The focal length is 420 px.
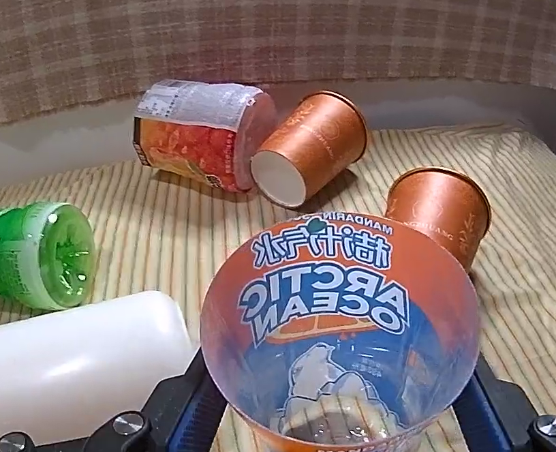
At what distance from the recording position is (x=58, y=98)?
340 mm

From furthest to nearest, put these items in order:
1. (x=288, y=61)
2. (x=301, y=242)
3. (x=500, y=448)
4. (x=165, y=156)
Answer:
(x=288, y=61) → (x=165, y=156) → (x=301, y=242) → (x=500, y=448)

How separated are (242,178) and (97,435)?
0.863ft

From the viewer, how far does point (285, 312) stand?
12.7 cm

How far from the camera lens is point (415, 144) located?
1.352 ft

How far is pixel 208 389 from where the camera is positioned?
9.6 cm

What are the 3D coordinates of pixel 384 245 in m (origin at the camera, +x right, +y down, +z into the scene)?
(0.030, 0.006, 0.116)

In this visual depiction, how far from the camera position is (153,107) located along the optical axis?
12.47 inches

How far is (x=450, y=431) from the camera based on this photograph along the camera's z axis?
186mm

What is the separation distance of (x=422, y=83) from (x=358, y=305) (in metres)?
0.364

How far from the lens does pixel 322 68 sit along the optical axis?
383 millimetres

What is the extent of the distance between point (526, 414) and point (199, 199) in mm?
302

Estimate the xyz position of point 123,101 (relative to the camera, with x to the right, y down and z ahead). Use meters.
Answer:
(-0.146, -0.115, 0.363)

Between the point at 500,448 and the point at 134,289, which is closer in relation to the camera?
the point at 500,448

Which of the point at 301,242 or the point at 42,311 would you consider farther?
the point at 42,311

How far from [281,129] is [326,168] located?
46 mm

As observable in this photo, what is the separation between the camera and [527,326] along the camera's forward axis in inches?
9.27

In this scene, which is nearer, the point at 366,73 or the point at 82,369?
the point at 82,369

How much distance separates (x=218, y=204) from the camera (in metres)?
0.336

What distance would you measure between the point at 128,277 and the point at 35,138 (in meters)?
0.201

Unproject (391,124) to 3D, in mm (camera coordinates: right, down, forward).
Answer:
(123, -113, 441)

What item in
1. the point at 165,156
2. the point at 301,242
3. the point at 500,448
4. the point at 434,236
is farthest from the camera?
the point at 165,156

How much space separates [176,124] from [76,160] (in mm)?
146
